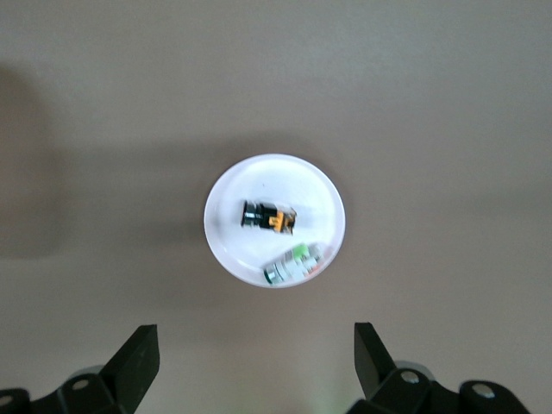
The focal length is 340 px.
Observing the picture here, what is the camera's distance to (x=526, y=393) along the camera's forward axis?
54.5 cm

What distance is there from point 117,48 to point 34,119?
14.2cm

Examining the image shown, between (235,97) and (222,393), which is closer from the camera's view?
(235,97)

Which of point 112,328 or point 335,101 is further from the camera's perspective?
point 112,328

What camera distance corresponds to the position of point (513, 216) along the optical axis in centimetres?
45.2

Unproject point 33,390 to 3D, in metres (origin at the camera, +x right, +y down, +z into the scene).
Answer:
(-0.404, 0.300, 0.547)

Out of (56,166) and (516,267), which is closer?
(56,166)

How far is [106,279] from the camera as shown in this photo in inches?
19.05

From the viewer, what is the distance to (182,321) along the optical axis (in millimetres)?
505

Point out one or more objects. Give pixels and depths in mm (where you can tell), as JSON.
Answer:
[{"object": "green-and-clear component", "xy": [293, 262]}, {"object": "white plate", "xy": [228, 236], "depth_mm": 459}, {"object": "orange switch", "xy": [266, 217], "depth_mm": 415}]

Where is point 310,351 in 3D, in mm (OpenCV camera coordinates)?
(52, 224, 521)

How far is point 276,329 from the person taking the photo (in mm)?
509

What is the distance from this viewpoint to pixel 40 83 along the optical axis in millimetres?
402

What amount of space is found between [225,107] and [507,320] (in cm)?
51.6

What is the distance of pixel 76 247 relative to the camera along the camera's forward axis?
0.47 m

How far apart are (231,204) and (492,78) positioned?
14.07 inches

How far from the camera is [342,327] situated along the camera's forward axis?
1.663 ft

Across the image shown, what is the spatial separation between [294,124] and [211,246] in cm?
19.3
